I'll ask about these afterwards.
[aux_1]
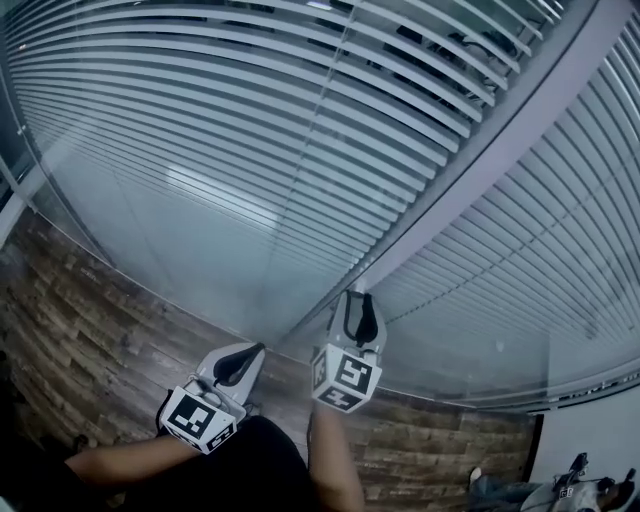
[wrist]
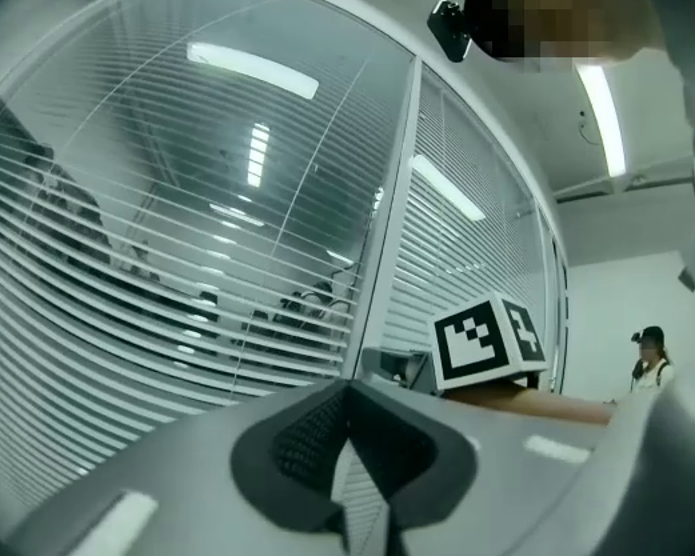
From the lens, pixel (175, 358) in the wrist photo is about 20.3 cm away.
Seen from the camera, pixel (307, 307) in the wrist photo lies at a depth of 29.5 cm.
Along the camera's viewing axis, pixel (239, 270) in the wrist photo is 25.7 cm out.
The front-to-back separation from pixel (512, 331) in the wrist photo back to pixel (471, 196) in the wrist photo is 45.0 cm.
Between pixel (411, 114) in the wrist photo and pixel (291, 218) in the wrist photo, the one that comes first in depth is pixel (291, 218) in the wrist photo.
